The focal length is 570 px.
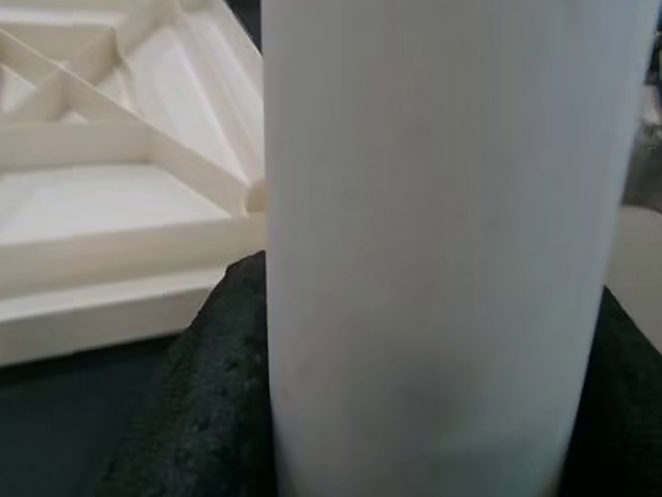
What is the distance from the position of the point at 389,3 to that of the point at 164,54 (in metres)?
0.433

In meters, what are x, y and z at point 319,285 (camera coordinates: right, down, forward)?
(-0.001, 0.004, 0.056)

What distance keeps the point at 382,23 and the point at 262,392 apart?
0.041 meters

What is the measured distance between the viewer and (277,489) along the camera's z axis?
2.64 inches

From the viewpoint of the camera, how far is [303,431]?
0.062m

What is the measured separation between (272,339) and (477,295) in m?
0.023

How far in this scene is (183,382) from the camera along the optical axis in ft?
0.207

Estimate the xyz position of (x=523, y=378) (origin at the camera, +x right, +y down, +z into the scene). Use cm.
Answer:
(1.9, 1.3, 5.6)

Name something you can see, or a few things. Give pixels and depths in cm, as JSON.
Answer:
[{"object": "leg", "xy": [442, 229], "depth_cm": 5.3}]

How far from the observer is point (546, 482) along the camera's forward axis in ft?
0.207

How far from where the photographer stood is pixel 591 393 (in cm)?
6.4

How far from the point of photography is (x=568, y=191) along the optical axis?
5.5 centimetres

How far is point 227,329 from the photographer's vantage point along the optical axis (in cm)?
6.9

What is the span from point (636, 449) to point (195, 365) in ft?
0.154

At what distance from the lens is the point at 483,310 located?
5.4 cm
